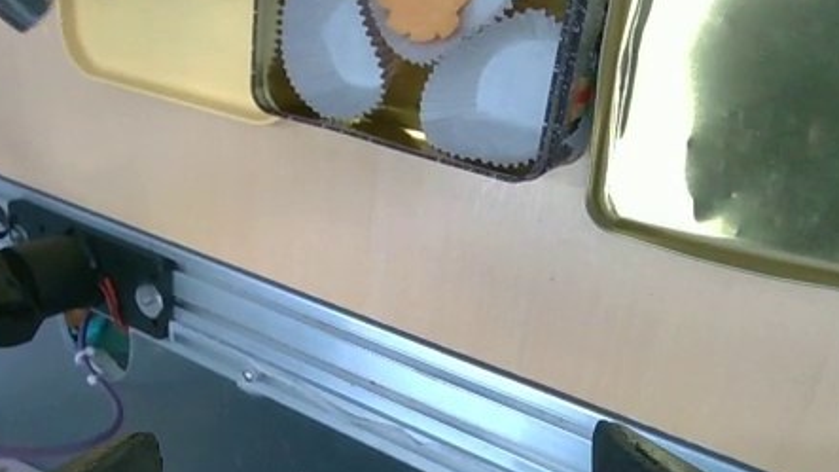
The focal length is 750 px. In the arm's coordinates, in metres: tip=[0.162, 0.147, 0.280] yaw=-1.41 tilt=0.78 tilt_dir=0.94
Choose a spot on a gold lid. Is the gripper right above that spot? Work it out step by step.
Gold lid: pixel (813, 95)
Where the gripper would land: (701, 228)
Error right in the image ~ 0.038 m
Error up in the image ~ 0.060 m
Image right, in the arm's axes = (cos(yaw), sin(yaw)) = (cos(-1.41), sin(-1.41)) = (0.160, -0.987)
Image up, in the arm's axes = (-sin(yaw), cos(yaw)) = (0.987, 0.160)
Move = error right * image right + error up * image up = 0.038 * (0.160, -0.987) + 0.060 * (0.987, 0.160) = (0.065, -0.028) m
Goal = tip + move = (0.162, 0.147) + (0.065, -0.028) = (0.227, 0.119) m
Distance to move = sqrt(0.065**2 + (-0.028)**2) = 0.071 m
Lined up (within 0.02 m)? 0.071 >= 0.02, so no
